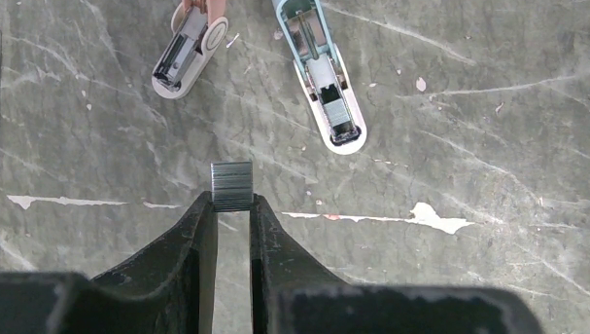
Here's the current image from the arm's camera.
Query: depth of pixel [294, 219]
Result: The camera is 0.280 metres from pixel [294, 219].
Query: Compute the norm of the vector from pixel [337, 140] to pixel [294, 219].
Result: Close to 0.060 metres.
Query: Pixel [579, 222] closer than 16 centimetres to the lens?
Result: no
